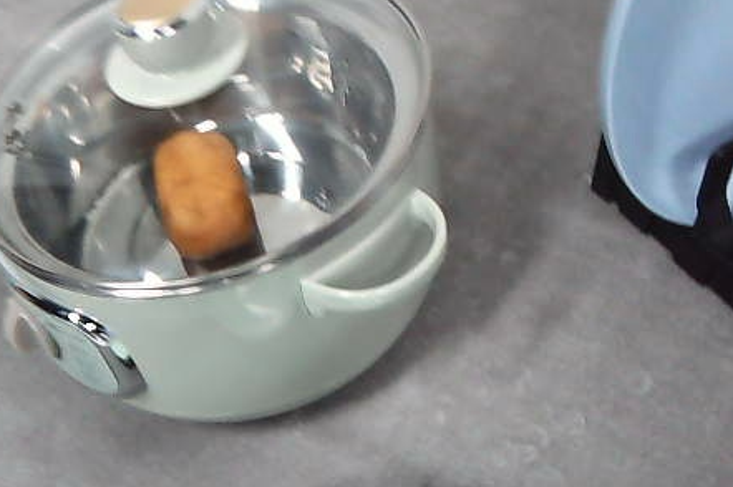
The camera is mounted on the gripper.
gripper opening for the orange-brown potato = 0.049 metres
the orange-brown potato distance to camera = 0.405 metres
